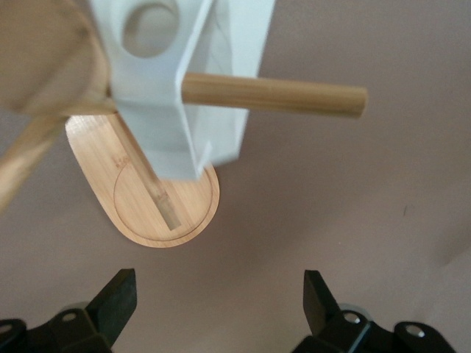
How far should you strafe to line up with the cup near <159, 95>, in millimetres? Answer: The left/right displacement of the cup near <159, 95> relative to the tool tip is 13 millimetres to the left.
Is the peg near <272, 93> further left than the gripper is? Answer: No.
